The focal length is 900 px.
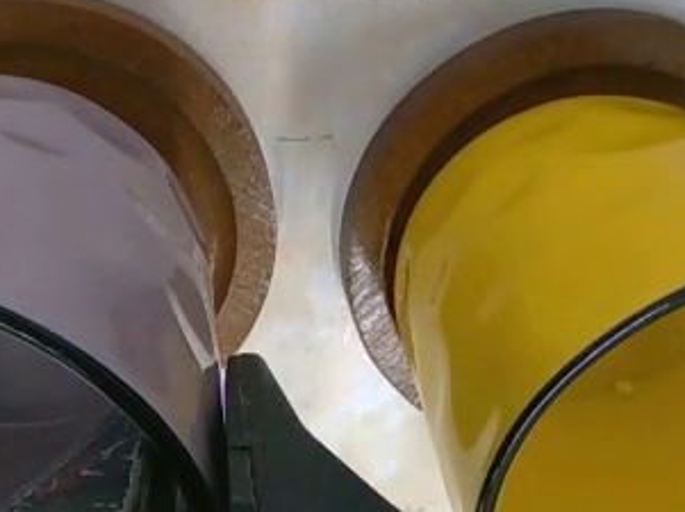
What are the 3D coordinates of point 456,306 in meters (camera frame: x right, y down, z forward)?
(0.019, 0.009, 0.161)

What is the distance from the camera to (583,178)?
15.9 centimetres

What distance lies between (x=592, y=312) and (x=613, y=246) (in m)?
0.014

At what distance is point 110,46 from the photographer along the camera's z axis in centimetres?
17.6

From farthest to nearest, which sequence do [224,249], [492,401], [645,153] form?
[224,249]
[645,153]
[492,401]

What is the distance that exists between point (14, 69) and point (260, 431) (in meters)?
0.108

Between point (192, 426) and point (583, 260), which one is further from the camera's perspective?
point (583, 260)

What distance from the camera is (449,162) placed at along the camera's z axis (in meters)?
0.195

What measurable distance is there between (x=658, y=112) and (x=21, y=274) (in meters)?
0.137

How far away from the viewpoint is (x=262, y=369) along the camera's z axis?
0.408 ft

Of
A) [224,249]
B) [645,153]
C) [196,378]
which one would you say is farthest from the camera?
[224,249]

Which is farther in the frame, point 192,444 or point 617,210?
point 617,210

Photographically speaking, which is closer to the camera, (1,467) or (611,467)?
(1,467)

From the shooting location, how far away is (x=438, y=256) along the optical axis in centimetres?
17.7

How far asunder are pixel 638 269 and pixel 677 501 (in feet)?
0.275

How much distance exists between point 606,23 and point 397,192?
0.184 ft

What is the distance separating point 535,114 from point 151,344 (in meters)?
0.113

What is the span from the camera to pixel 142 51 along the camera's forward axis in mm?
177

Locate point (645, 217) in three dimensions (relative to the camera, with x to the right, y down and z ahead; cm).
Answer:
(4.6, -0.6, 14.2)

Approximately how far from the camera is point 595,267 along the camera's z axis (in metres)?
0.137

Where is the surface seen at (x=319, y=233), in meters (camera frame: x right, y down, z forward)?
(-0.006, -0.006, 0.216)

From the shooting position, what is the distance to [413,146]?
198 mm

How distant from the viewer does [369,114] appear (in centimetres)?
20.4
